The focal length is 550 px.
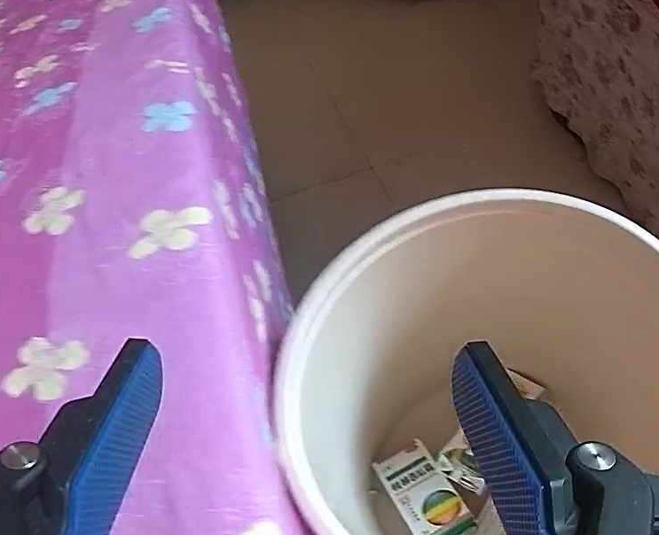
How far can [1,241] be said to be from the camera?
275 mm

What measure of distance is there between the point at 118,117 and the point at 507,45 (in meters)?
0.977

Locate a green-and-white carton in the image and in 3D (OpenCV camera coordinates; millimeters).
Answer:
(427, 504), at (84, 204, 431)

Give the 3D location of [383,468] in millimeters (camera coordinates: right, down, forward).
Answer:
(48, 178, 458)

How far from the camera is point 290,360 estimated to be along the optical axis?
302 millimetres

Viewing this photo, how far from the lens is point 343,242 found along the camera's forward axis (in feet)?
2.672

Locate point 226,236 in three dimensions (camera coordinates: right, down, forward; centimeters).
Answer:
(-5.2, -1.5, 27.3)

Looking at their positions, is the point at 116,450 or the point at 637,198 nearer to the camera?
the point at 116,450

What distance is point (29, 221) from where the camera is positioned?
0.921 ft

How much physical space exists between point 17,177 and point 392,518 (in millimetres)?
399

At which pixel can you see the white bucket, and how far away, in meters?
[506, 286], 0.399 meters

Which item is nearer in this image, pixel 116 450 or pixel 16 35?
pixel 116 450

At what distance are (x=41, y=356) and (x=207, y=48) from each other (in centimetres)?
34.5

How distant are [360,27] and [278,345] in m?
1.077

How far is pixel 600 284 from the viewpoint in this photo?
0.348 meters

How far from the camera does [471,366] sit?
4.31 inches

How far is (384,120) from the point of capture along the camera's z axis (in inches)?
38.23

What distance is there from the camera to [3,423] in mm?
202

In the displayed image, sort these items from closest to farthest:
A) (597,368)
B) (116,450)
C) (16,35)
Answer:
1. (116,450)
2. (597,368)
3. (16,35)
